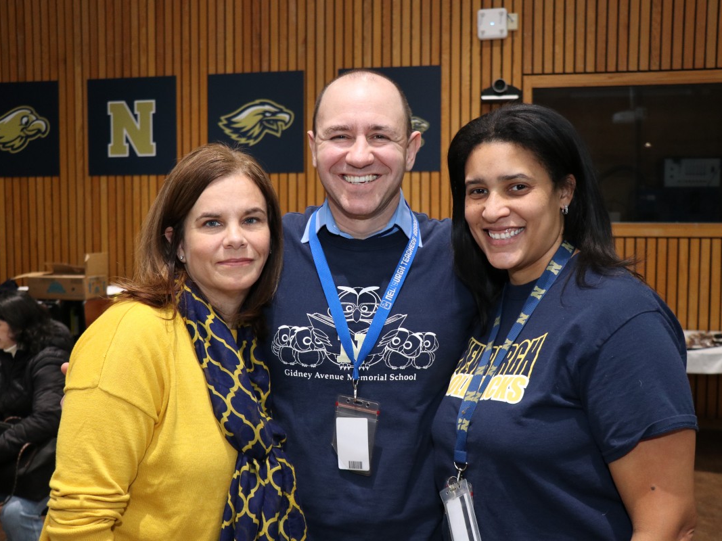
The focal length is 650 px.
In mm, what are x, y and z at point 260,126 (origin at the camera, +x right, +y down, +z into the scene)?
(-1027, -1476, 6683)

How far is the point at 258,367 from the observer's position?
5.86ft

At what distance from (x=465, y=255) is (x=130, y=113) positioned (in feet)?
20.1

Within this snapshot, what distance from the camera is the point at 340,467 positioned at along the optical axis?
1735mm

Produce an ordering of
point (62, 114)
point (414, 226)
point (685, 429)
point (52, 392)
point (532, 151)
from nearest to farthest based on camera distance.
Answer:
point (685, 429) → point (532, 151) → point (414, 226) → point (52, 392) → point (62, 114)

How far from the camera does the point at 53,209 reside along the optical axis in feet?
24.3

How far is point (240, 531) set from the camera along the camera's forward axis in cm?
155

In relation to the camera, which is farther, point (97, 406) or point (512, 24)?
point (512, 24)

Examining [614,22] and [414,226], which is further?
[614,22]

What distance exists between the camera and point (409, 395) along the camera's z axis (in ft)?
5.81

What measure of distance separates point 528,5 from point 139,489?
5.94m

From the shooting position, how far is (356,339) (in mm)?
1816

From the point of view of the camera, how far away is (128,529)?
1.52 m

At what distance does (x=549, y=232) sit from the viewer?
1615 mm

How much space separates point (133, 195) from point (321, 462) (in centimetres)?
605

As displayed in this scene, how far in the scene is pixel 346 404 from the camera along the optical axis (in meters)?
1.75

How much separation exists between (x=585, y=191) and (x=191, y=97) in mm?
6053

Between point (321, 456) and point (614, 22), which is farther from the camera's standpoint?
point (614, 22)

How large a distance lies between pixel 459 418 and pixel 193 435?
63 centimetres

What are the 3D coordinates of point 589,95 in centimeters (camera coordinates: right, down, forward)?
(216, -166, 612)

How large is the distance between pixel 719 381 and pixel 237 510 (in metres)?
5.76

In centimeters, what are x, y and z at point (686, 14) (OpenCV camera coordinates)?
(300, -236, 593)

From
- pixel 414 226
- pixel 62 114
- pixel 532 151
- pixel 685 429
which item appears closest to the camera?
pixel 685 429
